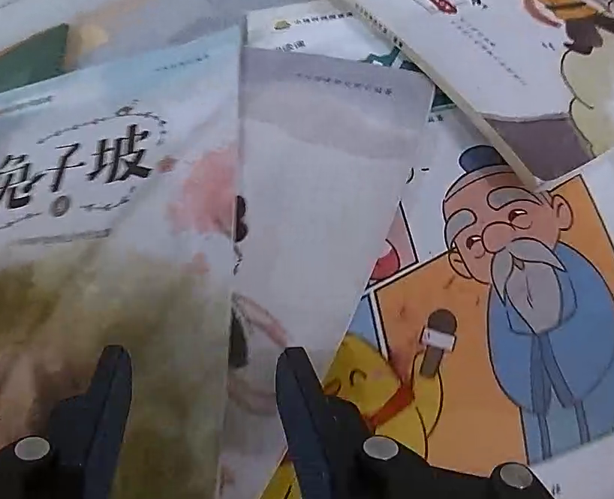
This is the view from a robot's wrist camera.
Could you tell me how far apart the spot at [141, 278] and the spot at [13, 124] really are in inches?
Best guess: 5.0 inches.
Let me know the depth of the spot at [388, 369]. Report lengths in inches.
Estimated at 5.2 inches.
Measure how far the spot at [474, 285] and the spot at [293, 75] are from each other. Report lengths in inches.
About 4.2 inches apart.
